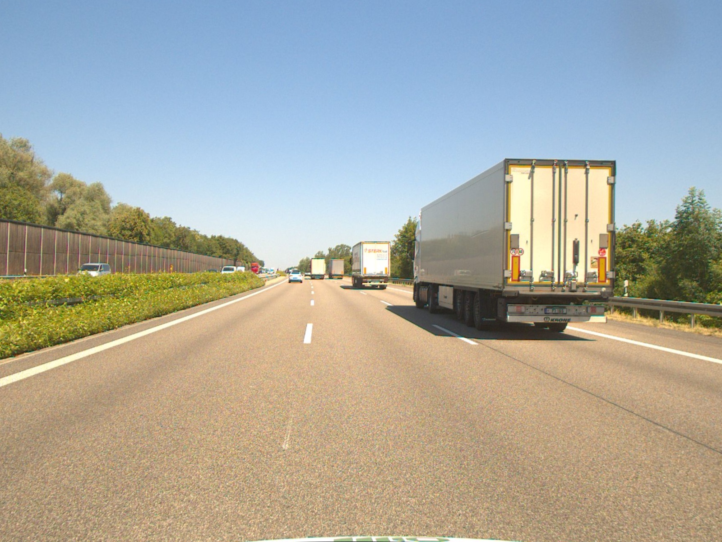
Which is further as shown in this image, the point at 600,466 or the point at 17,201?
the point at 17,201

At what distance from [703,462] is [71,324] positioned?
13279 millimetres

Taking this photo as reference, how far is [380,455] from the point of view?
619cm

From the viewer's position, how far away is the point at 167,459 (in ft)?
19.7

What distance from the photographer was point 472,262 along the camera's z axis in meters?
20.4

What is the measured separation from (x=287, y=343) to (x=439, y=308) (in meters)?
11.4

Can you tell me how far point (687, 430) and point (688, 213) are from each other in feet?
72.5

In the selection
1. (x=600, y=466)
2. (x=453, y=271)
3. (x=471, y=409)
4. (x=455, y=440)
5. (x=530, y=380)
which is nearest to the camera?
(x=600, y=466)

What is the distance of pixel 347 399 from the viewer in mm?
8780

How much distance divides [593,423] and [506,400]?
1.49 m

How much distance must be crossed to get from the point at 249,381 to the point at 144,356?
371 centimetres

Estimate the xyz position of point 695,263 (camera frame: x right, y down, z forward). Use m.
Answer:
(12.28, -0.28, 26.89)

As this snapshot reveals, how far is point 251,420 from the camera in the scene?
7.48 metres

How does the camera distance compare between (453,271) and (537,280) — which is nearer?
(537,280)

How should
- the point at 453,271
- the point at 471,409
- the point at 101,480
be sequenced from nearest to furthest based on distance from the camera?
1. the point at 101,480
2. the point at 471,409
3. the point at 453,271

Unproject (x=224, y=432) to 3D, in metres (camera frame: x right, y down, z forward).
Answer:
(-1.33, 1.50, 7.10)

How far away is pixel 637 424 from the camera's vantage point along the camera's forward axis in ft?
24.8

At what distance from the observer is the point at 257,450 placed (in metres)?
6.30

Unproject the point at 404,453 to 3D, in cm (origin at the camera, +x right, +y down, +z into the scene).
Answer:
(37, 149, 625)

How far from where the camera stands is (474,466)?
19.1 ft

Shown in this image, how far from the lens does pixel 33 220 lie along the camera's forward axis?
74614mm

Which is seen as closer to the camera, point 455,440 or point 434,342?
point 455,440

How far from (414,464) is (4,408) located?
16.4 ft
